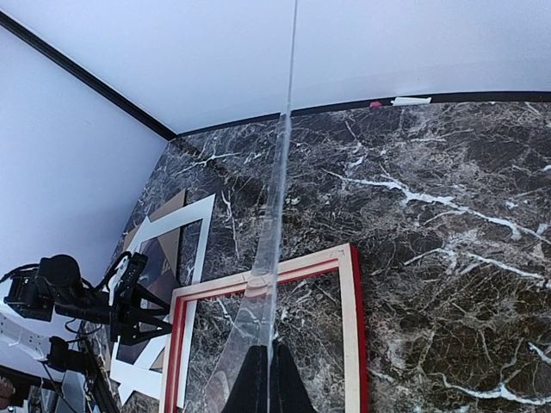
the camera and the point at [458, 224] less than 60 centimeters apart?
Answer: Yes
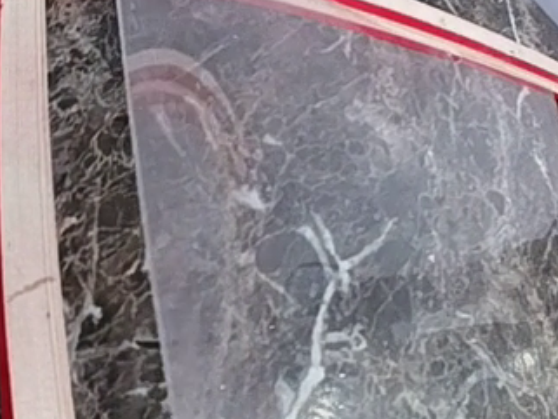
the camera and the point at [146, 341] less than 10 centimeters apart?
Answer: No
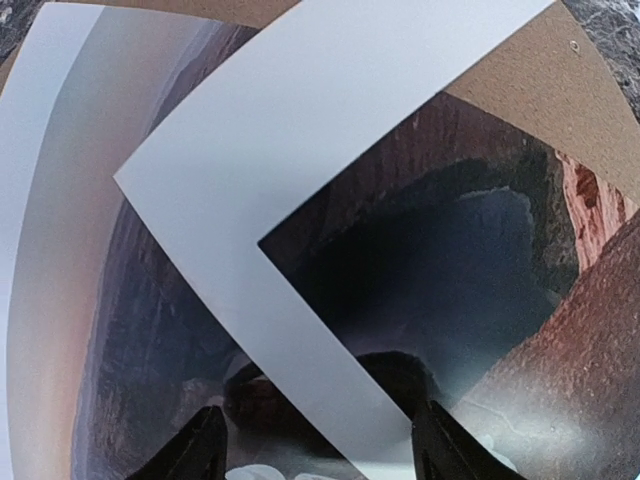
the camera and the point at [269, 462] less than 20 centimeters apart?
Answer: Yes
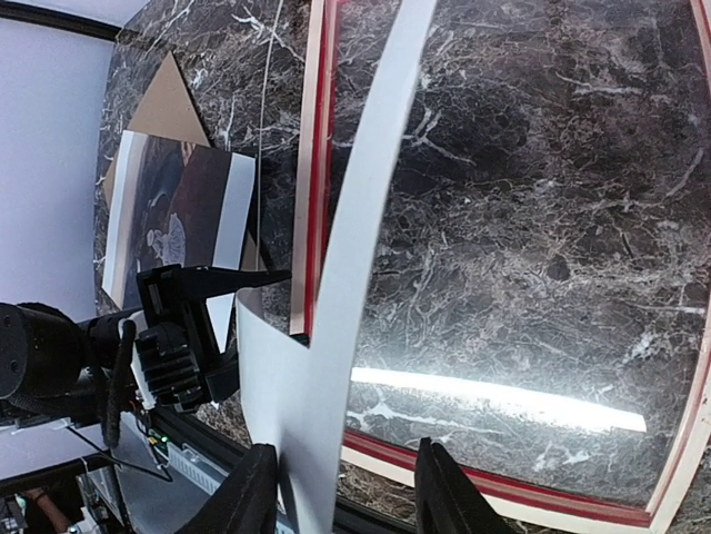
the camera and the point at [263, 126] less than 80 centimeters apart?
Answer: Yes
